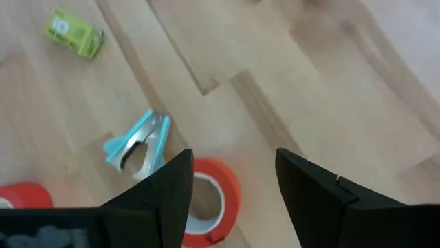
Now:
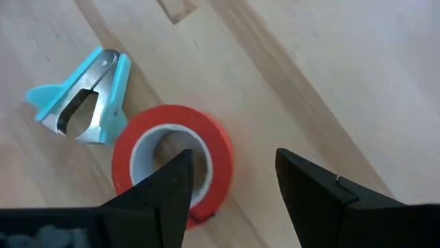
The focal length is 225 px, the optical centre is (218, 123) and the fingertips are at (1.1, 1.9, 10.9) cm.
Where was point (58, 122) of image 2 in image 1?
[120, 163]
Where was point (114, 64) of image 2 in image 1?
[160, 122]
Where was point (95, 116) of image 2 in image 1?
[145, 161]
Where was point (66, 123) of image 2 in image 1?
[123, 165]
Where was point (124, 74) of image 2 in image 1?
[166, 130]
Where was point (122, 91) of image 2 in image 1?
[164, 143]
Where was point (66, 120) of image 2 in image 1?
[124, 162]
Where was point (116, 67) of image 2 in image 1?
[161, 124]
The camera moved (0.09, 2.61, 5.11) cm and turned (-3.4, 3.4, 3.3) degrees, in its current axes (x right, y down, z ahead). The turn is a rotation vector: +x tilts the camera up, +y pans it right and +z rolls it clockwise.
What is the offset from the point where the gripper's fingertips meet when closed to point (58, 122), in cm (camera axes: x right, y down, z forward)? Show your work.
In image 1: (120, 163)
Lens distortion: small
With the camera's turn undone = (120, 163) rotated by (3.4, -3.4, -3.3) degrees = (107, 156)
Disparity in x = 107 - 58 = 49 px
Pixels from centre = 107 - 218 = -111 px
Depth = (focal length * move right - pixels from centre * move ahead) / disparity = (225 * 0.09 - (-111) * 5.11) / 49 = (20.25 - (-567.21)) / 49 = 587.46 / 49 = 12.0 cm
Right of the camera: about -8.7 cm
Down from the camera: about 0.0 cm
From the fingertips = (right, down, depth) - fingertips = (-8.7, 0.0, 12.0) - (1.1, 1.9, 10.9) = (-9.8, -1.9, 1.1) cm
Would closing now pinch that exact spot? no
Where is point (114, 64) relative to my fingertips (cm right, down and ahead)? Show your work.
In image 1: (160, 122)
Lens distortion: small
With the camera's turn undone = (160, 122) rotated by (3.4, -3.4, -3.3) degrees = (145, 112)
Disparity in y = 112 - 64 = 48 px
Pixels from centre = 112 - 123 = -11 px
Depth = (focal length * move down - pixels from centre * move ahead) / disparity = (225 * 2.61 - (-11) * 5.11) / 48 = (587.25 - (-56.21)) / 48 = 643.46 / 48 = 13.4 cm
Right of the camera = (x - centre x) * depth / focal length = (114 - 218) * 13.4 / 225 = -6.2 cm
Down from the camera = (y - centre y) * depth / focal length = (64 - 123) * 13.4 / 225 = -3.5 cm
From the fingertips = (right, down, depth) - fingertips = (-6.2, -3.5, 13.4) - (1.1, 1.9, 10.9) = (-7.3, -5.4, 2.5) cm
Would closing now pinch that exact spot? no
